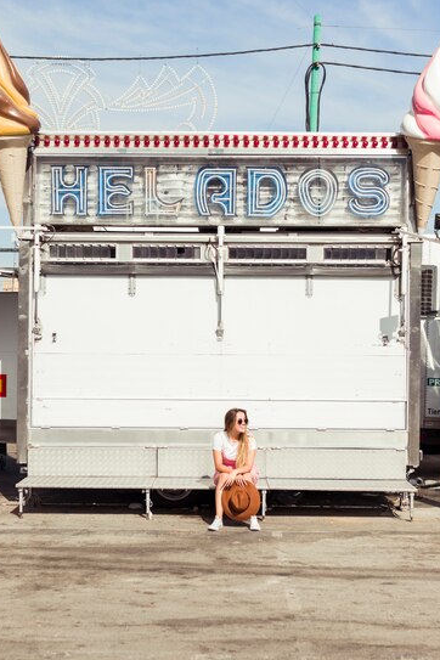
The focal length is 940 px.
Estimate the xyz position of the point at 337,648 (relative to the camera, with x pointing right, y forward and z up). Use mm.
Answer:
(858, 6902, -2328)

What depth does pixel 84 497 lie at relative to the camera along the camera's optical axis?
12.8 meters

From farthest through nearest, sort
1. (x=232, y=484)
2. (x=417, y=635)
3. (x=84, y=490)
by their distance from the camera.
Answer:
(x=84, y=490)
(x=232, y=484)
(x=417, y=635)

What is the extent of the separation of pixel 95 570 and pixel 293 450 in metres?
3.44

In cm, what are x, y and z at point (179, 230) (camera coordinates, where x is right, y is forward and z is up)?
(-52, 1186, 126)

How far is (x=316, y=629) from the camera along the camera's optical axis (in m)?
7.35

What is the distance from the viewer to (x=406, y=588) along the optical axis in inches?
337

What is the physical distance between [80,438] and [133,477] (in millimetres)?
816

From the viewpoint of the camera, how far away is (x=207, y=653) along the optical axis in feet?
22.2

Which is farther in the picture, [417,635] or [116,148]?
[116,148]

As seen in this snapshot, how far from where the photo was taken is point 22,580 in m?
8.72

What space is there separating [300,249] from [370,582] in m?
4.52

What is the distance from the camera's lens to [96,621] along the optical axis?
746 centimetres

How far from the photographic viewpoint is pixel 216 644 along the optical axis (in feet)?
22.8

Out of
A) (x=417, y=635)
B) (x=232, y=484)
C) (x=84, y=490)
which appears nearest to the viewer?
(x=417, y=635)

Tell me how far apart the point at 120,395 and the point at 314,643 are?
211 inches

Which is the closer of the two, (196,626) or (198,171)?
(196,626)

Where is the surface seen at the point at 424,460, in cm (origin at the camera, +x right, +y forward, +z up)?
(387, 1775, -245)

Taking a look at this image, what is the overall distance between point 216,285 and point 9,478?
5559 mm

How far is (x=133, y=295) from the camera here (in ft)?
38.9

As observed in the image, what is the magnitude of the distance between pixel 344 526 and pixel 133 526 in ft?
8.30

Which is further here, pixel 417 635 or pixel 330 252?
pixel 330 252

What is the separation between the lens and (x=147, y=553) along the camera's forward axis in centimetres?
981
